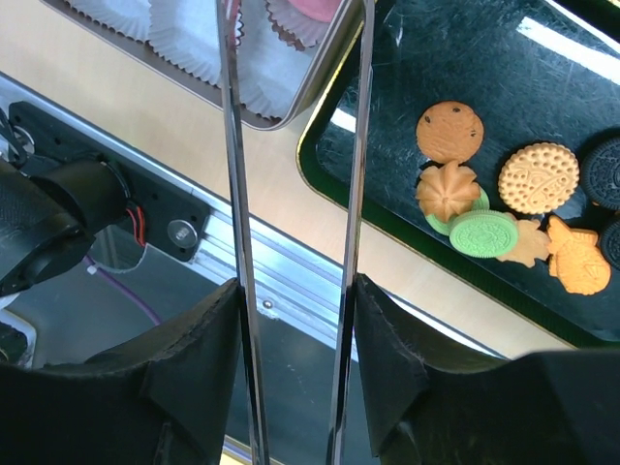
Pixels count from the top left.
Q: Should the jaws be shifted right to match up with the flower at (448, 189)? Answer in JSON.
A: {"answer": true}
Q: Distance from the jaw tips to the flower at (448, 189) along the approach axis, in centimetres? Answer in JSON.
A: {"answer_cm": 10.8}
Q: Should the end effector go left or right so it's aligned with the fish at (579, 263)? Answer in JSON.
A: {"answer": "right"}
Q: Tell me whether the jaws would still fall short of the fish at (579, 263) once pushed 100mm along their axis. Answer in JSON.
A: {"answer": false}
